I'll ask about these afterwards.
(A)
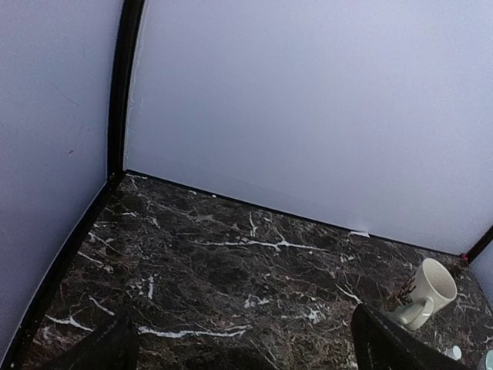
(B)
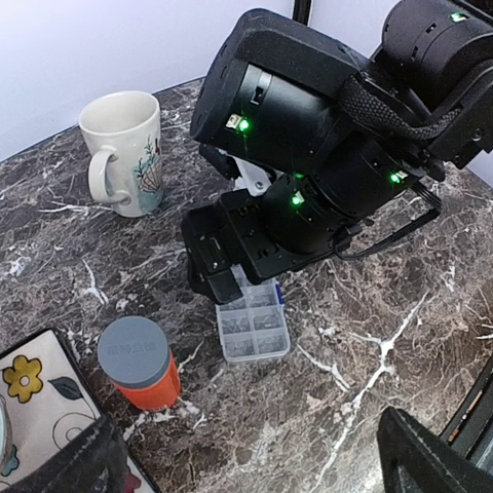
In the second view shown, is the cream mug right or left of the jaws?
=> left
